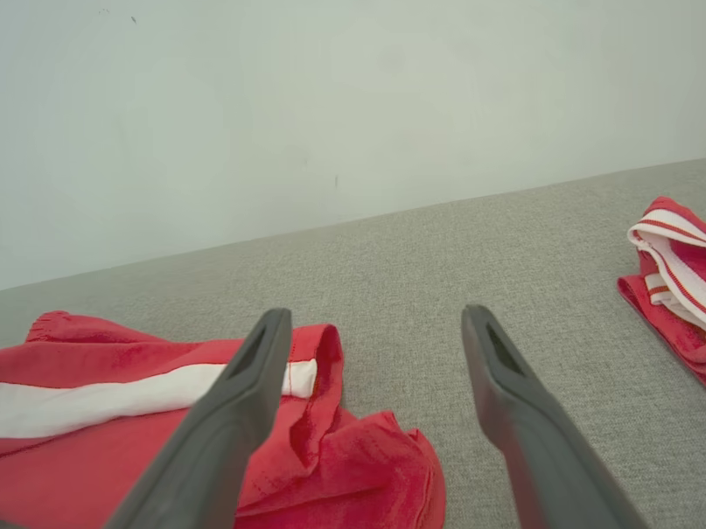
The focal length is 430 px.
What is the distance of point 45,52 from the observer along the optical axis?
1.960 ft

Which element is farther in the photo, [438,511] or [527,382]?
[438,511]

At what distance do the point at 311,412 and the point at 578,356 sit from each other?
0.137 m

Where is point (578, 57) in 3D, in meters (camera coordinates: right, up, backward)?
(0.270, 0.248, -0.509)

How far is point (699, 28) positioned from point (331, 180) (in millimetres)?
482

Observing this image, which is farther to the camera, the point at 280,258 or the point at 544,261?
the point at 280,258

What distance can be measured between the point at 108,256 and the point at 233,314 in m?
0.514

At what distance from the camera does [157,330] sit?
0.328 m

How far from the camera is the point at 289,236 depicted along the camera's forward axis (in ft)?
1.530

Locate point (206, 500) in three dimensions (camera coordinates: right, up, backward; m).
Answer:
(-0.022, -0.035, -0.062)

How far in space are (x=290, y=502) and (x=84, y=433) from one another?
11.6 centimetres

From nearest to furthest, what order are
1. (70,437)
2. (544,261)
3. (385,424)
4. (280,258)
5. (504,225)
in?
(385,424), (70,437), (544,261), (504,225), (280,258)

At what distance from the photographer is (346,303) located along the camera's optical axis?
29.6 centimetres

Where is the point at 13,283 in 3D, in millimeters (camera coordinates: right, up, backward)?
(-592, -35, -784)

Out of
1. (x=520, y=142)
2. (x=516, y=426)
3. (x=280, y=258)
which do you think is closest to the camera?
(x=516, y=426)

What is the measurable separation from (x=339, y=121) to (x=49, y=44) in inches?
14.96

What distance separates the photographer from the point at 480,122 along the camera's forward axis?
0.559 meters

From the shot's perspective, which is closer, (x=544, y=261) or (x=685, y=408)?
(x=685, y=408)

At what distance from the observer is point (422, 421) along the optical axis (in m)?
0.197

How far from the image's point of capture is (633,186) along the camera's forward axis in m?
0.368

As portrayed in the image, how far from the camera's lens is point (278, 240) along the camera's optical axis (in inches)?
18.17

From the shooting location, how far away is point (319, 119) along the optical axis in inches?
23.12

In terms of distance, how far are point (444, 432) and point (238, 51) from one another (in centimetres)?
53.8
